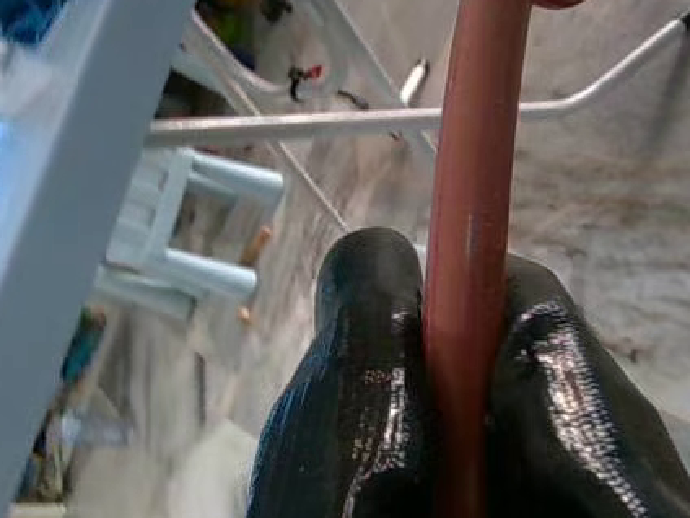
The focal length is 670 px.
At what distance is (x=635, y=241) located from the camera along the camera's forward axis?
886mm

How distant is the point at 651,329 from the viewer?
839 mm

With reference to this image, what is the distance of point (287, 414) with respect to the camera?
0.207 feet

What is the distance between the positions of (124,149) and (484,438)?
1.073ft

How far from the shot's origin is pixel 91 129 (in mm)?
345

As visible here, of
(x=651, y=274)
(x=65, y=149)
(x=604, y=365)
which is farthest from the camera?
(x=651, y=274)

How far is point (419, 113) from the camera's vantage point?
73.8cm

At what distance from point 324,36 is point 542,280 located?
0.705 m

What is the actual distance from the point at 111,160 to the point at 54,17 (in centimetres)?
15.9

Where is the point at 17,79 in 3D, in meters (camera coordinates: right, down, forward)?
(-0.233, -0.129, 0.484)

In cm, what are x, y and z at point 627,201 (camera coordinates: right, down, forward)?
(40.2, -8.1, 91.0)

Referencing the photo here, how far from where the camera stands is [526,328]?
68 mm

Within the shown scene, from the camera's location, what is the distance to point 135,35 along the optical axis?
13.75 inches

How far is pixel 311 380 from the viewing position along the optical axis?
2.55 inches

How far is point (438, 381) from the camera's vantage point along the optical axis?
0.067m

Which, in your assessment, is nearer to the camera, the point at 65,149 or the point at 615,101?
the point at 65,149

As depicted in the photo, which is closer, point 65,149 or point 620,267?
point 65,149

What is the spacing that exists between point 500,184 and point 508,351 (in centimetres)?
1.8

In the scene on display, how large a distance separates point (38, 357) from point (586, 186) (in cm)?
82.7

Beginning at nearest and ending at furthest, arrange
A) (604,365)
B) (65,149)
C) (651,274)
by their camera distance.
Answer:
(604,365) → (65,149) → (651,274)

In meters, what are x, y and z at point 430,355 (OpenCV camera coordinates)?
(0.009, 0.010, 0.068)

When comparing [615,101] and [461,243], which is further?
[615,101]
